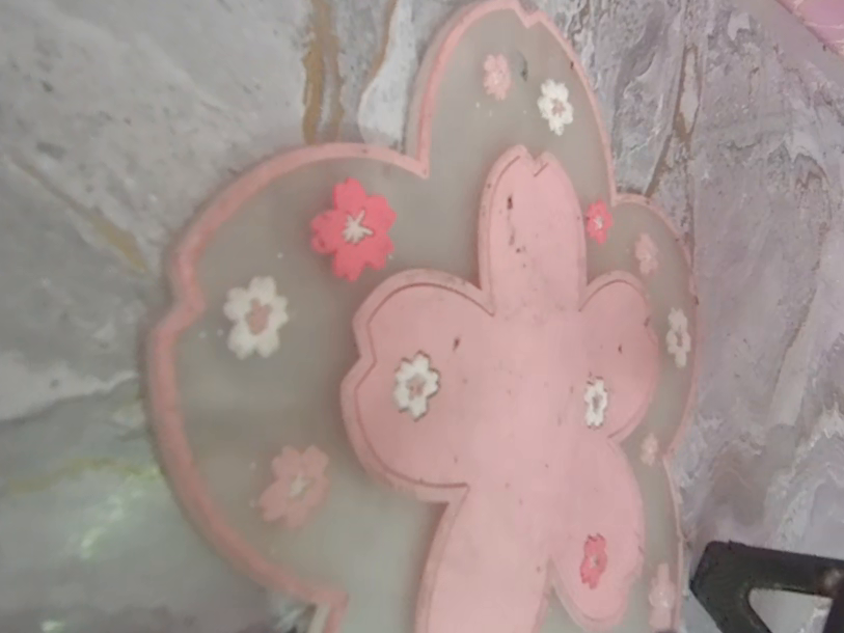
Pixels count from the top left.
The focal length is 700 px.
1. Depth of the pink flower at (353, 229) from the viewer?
around 11.3 cm
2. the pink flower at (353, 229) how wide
around 1.4 cm
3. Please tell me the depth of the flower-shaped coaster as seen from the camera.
around 12.2 cm
